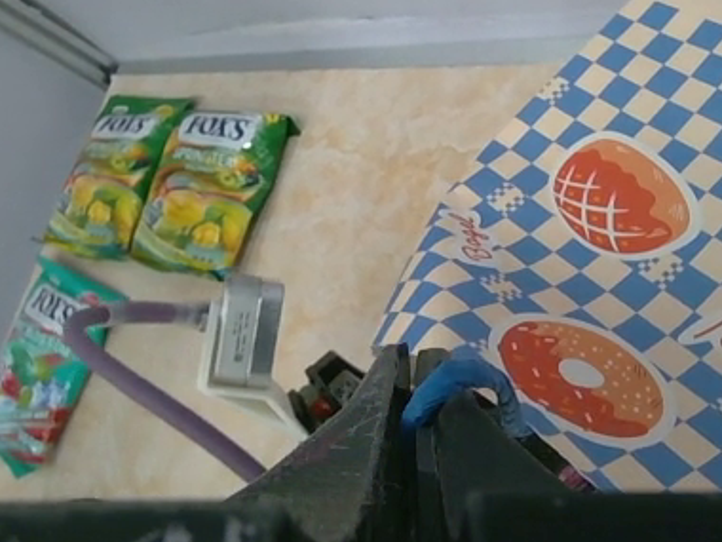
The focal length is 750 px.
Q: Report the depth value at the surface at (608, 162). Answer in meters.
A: 0.217 m.
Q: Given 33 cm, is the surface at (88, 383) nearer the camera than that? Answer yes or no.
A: No
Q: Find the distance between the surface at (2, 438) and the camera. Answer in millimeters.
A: Looks like 694 mm.
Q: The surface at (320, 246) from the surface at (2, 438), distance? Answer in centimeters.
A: 35.5 cm or so.
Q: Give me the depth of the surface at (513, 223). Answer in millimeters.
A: Roughly 220 mm from the viewpoint.
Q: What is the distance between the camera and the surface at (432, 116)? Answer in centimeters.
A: It's about 54.1 cm away.
